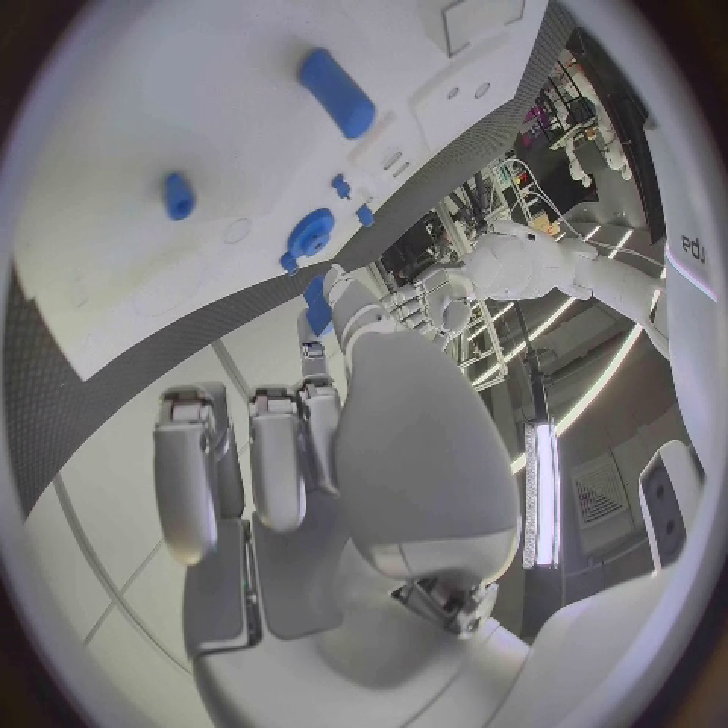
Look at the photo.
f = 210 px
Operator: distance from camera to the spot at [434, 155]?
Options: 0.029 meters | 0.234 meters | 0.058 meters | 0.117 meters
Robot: 0.234 meters
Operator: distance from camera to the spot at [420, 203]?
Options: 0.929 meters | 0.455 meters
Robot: 0.455 meters
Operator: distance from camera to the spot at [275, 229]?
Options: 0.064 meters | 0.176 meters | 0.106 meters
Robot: 0.176 meters
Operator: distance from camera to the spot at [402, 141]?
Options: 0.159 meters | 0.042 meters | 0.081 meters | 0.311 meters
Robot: 0.159 meters
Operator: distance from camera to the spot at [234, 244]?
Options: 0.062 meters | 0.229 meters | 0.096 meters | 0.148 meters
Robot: 0.148 meters
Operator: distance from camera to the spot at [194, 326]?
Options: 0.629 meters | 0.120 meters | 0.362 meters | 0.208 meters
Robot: 0.208 meters
